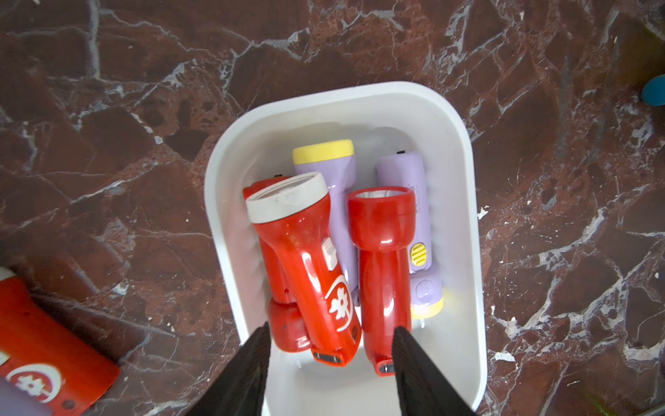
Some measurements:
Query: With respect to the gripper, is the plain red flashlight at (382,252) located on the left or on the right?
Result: Right.
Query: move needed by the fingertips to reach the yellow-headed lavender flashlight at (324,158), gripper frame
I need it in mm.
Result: 4 millimetres to the left, 45 millimetres up and 89 millimetres forward to reach the yellow-headed lavender flashlight at (324,158).
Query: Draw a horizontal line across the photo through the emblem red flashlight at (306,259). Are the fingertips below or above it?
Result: In the photo, the fingertips are below the emblem red flashlight at (306,259).
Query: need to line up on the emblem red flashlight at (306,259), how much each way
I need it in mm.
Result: That's 14 millimetres to the left and 2 millimetres up.
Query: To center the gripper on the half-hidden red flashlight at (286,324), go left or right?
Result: From what I can see, left.
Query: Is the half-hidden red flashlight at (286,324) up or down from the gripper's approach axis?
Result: To aim directly at the half-hidden red flashlight at (286,324), the end effector must shift, in its own frame, down.
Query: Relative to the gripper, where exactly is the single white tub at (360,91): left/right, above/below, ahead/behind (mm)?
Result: Estimate: 17 millimetres to the right, 83 millimetres up and 84 millimetres forward.
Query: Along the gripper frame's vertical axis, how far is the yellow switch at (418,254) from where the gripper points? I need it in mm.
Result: The gripper's vertical error to the yellow switch at (418,254), expressed in its own frame, is 23 millimetres down.
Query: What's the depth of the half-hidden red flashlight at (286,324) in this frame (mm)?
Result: I'd say 172 millimetres.
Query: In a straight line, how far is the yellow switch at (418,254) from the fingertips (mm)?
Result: Close to 108 millimetres.
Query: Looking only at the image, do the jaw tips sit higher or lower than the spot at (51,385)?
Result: The jaw tips are higher in the image.
